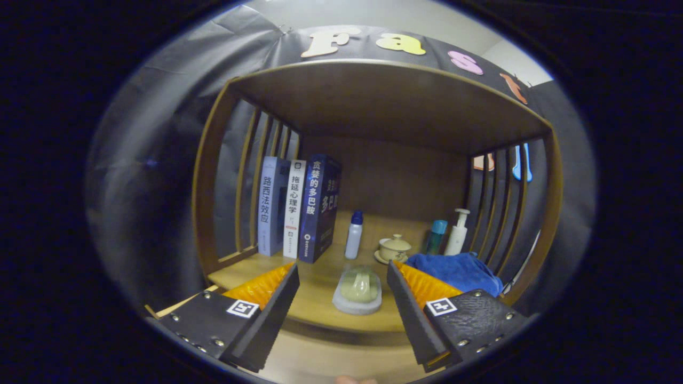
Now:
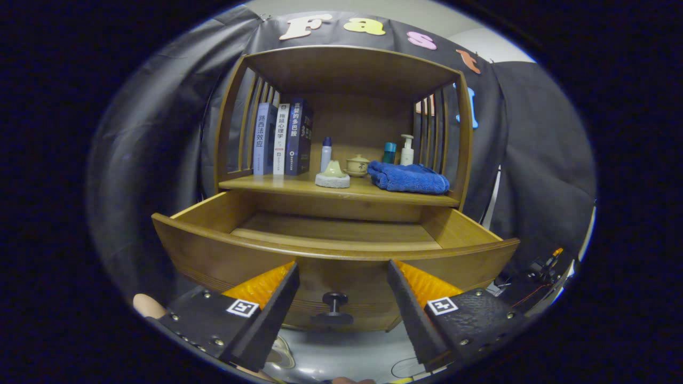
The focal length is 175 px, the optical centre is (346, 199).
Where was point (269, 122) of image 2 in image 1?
[278, 186]
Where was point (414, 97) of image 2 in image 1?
[474, 149]
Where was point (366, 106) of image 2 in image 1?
[412, 161]
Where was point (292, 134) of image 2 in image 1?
[309, 211]
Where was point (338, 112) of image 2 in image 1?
[374, 168]
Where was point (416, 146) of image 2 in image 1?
[471, 222]
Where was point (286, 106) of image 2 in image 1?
[301, 165]
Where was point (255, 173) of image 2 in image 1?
[260, 253]
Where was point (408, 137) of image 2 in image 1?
[463, 213]
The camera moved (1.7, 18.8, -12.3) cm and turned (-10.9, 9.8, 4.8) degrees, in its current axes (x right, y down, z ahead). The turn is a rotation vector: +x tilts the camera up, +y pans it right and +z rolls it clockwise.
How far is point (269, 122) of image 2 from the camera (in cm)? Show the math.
Match in image 1: (278, 186)
Lens distortion: too large to triangulate
Depth ≈ 45.2 cm
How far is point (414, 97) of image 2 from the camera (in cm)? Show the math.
Match in image 1: (474, 149)
Lens distortion: too large to triangulate
Depth ≈ 51.7 cm
